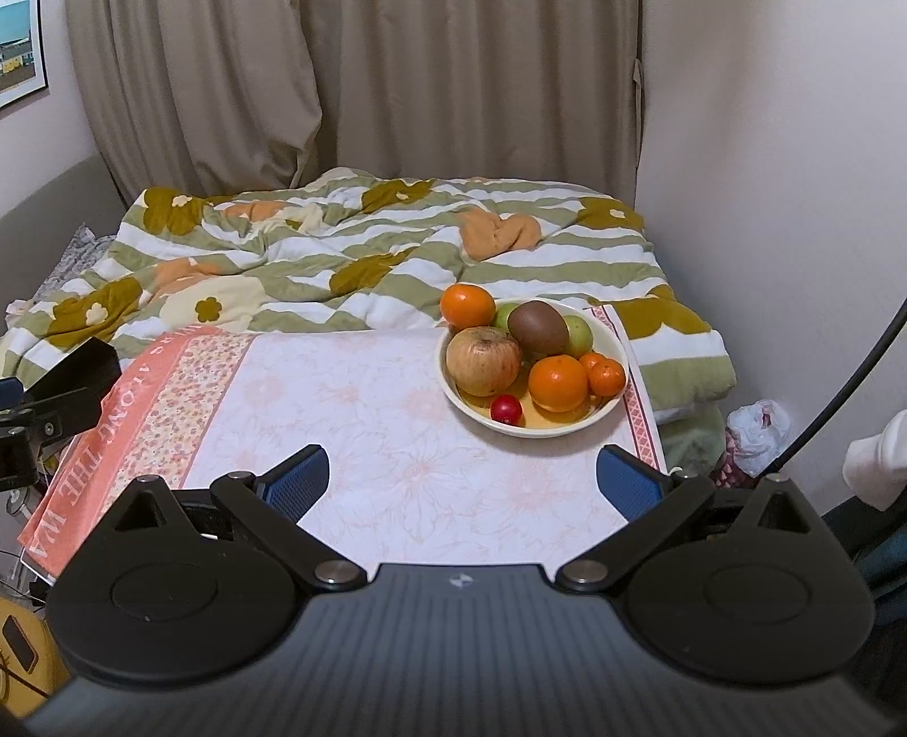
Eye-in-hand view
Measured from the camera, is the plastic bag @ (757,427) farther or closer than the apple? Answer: farther
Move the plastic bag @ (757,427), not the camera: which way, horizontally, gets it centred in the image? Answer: left
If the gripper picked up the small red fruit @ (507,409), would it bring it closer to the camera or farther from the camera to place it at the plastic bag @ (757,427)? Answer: farther
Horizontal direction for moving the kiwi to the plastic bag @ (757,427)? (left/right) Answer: right
